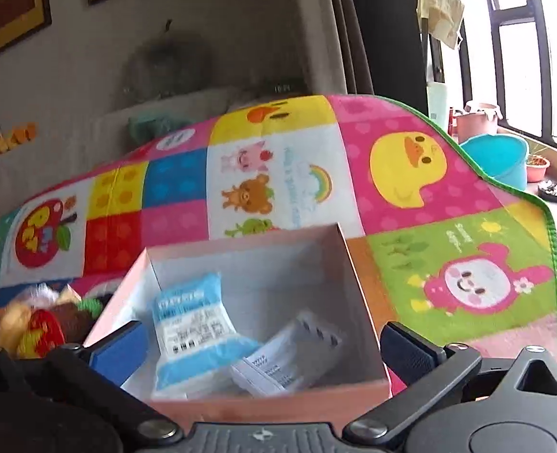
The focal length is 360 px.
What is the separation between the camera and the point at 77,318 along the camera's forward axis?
27.5 centimetres

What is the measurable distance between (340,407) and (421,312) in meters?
0.166

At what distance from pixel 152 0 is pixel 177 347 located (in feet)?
4.541

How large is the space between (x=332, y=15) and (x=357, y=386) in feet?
2.729

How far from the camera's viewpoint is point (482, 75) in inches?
106.04

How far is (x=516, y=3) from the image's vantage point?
1774 mm

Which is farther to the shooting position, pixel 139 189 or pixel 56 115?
pixel 56 115

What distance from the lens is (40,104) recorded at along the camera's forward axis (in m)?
1.282

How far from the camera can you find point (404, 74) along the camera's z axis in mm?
954

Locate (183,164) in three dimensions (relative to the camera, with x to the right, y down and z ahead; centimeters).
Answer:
(-14.1, -9.3, 51.7)

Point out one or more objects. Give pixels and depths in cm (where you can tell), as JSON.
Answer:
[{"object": "box", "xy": [267, 405], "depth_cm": 16.3}, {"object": "blue-white packet", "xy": [191, 328], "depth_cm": 25.9}, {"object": "white packet", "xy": [291, 361]}, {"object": "blue tub", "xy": [498, 160], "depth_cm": 107.3}]

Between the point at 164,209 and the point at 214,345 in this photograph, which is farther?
the point at 164,209

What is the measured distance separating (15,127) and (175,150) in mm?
1368

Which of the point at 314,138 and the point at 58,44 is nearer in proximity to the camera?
the point at 314,138

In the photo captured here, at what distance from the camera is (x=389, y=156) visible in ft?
1.578

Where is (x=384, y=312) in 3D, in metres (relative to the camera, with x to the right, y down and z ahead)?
(0.096, 0.077, 0.308)

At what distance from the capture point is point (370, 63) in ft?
2.915

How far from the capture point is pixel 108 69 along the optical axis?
48.42 inches
